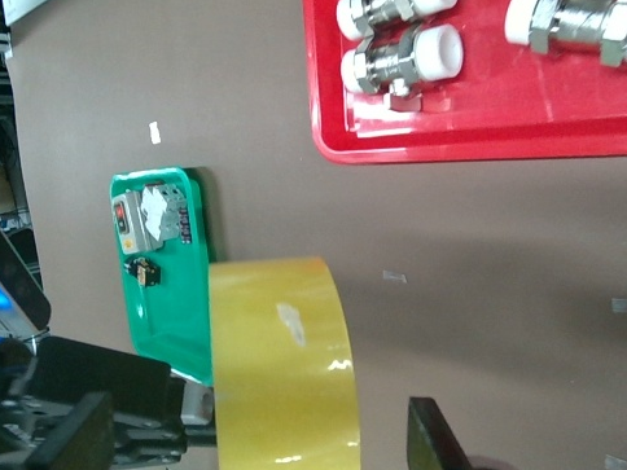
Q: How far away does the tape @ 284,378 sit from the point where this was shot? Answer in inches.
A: 8.2
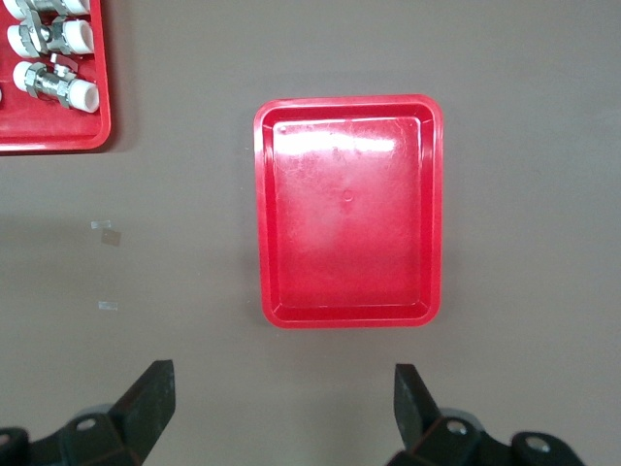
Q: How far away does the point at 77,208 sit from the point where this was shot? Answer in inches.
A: 22.8
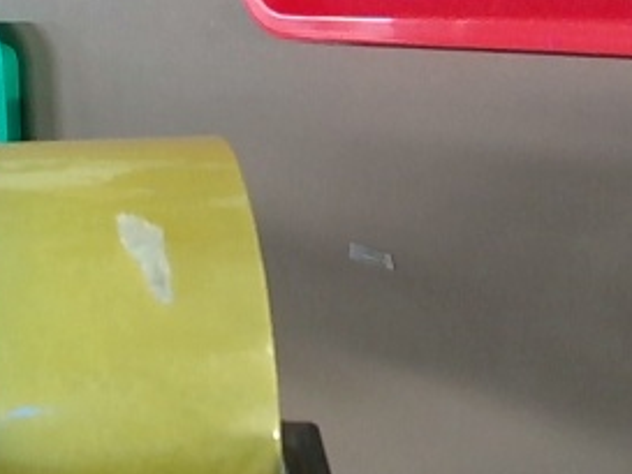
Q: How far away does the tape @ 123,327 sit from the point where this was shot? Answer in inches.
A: 5.6
